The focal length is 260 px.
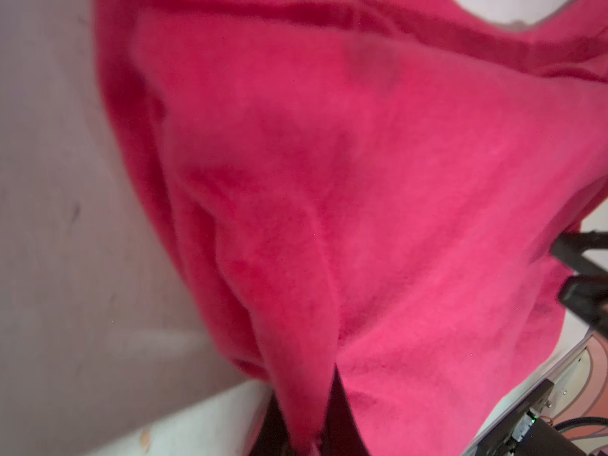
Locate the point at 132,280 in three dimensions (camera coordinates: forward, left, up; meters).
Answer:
(0.065, 0.043, -0.012)

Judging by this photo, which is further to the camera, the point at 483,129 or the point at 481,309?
the point at 481,309

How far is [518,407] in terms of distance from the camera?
1.156 ft

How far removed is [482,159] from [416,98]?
0.033m

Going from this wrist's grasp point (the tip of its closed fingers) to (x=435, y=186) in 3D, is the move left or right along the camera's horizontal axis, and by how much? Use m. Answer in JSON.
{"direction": "right", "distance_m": 0.040}

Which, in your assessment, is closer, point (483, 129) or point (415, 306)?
point (483, 129)

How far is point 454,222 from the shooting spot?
86 mm

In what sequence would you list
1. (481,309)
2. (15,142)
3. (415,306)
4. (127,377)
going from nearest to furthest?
(15,142)
(127,377)
(415,306)
(481,309)

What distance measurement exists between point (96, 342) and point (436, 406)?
14.7 cm

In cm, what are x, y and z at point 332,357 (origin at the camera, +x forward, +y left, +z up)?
(8.3, -0.9, -3.9)

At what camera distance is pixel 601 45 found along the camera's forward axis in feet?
0.383

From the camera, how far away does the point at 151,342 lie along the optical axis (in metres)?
0.073

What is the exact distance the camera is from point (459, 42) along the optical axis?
0.259 ft

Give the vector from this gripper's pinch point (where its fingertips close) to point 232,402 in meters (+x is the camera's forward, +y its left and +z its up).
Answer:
(0.000, 0.026, -0.011)

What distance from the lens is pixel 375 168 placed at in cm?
6.7

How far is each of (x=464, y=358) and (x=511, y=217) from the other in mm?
72

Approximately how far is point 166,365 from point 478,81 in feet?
0.388

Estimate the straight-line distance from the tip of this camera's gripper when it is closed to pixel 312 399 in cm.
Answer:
2.4

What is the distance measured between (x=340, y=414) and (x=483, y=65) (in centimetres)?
9.9

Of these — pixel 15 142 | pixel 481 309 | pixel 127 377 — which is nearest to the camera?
pixel 15 142

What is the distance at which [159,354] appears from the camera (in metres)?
0.075

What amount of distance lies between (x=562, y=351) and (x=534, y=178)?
1.599 ft

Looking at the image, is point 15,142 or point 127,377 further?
point 127,377

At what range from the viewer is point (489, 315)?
0.427 ft

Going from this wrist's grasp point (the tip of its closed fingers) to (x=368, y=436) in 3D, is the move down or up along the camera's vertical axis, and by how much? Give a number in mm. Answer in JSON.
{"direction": "down", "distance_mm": 41}

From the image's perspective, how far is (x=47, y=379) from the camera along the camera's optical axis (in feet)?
0.205

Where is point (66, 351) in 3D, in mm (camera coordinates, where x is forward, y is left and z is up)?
(62, 58, -28)
